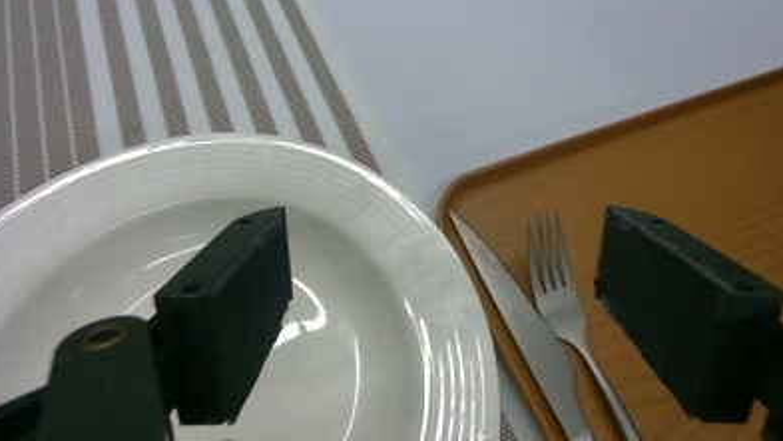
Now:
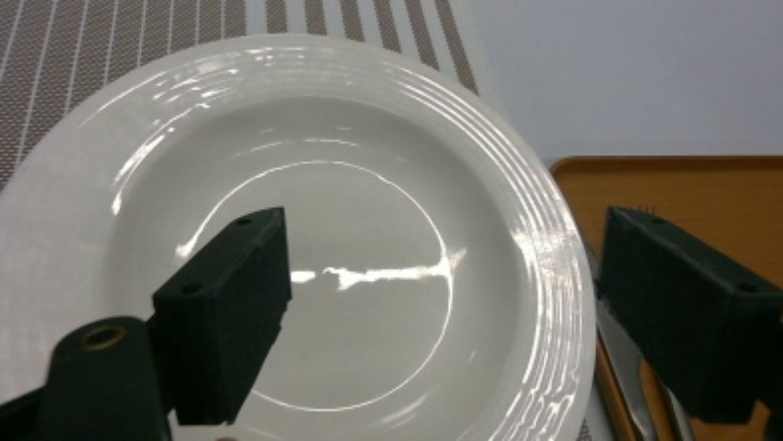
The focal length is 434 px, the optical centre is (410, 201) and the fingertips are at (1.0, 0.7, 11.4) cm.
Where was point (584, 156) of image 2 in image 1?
[484, 167]
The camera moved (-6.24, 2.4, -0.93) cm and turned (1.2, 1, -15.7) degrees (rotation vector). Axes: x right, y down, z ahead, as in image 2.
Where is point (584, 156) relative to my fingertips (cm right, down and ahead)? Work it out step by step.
Same point in image 1: (484, 167)
Lens distortion: small
With the camera's turn undone = (484, 167) rotated by (-1.2, -1, 15.7) degrees = (481, 196)
Parallax in x = 481 - 584 = -103 px
Pixels from centre = 481 - 410 = 71 px
Depth = (focal length × move right - pixels from centre × move ahead) / parallax = (434 × (-6.24) - 71 × (-0.93)) / (-103) = (-2708.16 - (-66.03)) / (-103) = -2642.13 / (-103) = 25.7 cm
Right of the camera = (x - centre x) × depth / focal length = (584 - 410) × 25.7 / 434 = 10.3 cm
Down from the camera = (y - centre y) × depth / focal length = (156 - 201) × 25.7 / 434 = -2.7 cm
Offset = (right, down, depth) - fingertips = (10.3, -2.7, 25.7) - (1.0, 0.7, 11.4) = (9.3, -3.4, 14.3) cm
Is that point where the fingertips would close? no
